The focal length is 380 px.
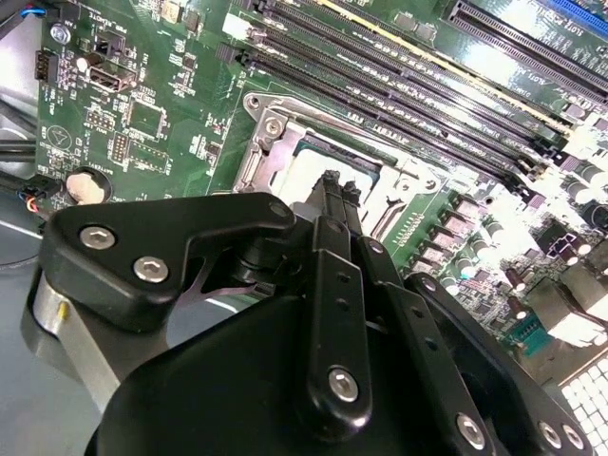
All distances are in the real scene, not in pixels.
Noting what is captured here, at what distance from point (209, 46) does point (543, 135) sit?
152 mm

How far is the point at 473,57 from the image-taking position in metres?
0.15

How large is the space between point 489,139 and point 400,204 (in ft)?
0.16

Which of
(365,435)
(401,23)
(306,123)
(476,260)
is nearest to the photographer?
(365,435)

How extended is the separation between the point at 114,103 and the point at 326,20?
4.14 inches

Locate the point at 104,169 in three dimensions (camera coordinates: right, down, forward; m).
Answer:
(-0.104, -0.030, 0.197)

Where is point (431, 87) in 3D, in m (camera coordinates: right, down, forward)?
(0.056, -0.059, 0.161)

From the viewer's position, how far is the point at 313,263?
0.314ft

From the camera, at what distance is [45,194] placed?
7.61 inches

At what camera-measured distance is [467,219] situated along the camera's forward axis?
194 millimetres

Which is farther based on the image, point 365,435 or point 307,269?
point 307,269

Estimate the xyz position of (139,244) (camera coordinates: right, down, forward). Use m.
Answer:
(-0.033, 0.004, 0.076)

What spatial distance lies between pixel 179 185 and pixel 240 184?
0.116ft

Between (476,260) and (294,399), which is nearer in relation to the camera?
(294,399)

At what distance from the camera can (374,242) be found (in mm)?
129

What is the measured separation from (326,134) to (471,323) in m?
0.10

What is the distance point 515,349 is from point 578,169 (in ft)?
0.40

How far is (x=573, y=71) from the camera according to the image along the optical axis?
147 millimetres

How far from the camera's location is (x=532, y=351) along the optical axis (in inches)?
8.95

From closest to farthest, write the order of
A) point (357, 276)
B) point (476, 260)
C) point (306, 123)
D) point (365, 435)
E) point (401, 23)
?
point (365, 435) → point (357, 276) → point (401, 23) → point (306, 123) → point (476, 260)

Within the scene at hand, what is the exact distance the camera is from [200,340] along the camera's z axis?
0.223ft

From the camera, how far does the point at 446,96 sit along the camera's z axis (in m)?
0.16
